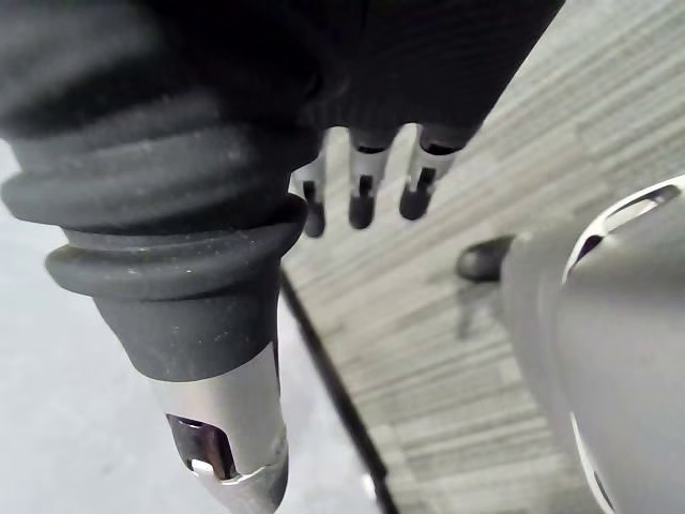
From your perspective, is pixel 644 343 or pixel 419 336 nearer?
pixel 644 343

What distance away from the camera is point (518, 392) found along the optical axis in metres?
0.527

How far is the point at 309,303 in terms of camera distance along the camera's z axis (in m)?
0.701

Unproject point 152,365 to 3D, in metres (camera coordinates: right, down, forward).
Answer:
(-0.039, 0.021, 0.069)

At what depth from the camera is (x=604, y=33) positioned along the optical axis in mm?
449

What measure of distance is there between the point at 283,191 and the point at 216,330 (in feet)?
0.102

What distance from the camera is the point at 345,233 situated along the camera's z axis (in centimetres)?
65.8

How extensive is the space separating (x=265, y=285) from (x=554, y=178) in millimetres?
548

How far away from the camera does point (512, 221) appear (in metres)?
0.515

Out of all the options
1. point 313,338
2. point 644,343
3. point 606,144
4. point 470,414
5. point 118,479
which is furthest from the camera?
point 313,338

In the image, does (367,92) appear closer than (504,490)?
Yes

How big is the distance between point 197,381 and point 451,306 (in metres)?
0.550

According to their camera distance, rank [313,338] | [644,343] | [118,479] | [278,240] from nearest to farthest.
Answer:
[278,240], [644,343], [118,479], [313,338]

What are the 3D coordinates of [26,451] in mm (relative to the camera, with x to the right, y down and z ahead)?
(-279, 167, 283)

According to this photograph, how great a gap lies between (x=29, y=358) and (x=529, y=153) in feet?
2.217

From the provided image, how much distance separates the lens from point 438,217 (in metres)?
0.570

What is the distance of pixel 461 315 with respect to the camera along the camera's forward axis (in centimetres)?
56.1

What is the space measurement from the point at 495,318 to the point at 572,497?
28.9 cm

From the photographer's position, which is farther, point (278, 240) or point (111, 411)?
point (111, 411)

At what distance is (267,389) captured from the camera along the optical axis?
8.2 cm

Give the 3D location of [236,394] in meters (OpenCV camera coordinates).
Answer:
(-0.023, 0.030, 0.076)

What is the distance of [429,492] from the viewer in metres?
0.604

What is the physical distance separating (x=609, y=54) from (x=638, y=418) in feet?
1.811
